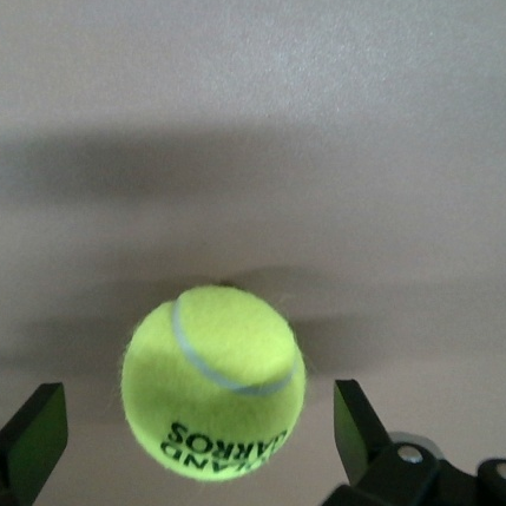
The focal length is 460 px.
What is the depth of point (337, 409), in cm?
14.4
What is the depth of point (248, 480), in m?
0.222
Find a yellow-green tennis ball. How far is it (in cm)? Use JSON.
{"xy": [212, 385], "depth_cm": 14.1}
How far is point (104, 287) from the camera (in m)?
0.198
